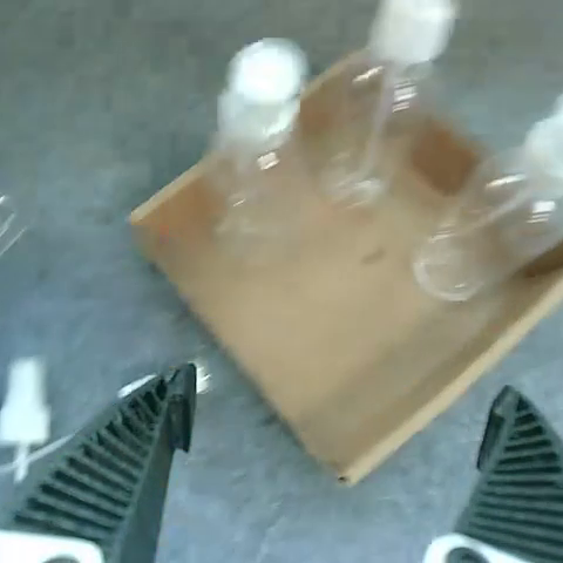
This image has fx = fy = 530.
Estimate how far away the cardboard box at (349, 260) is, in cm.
26.5
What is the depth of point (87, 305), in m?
0.29
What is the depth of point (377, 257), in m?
0.29
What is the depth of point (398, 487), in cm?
25.2
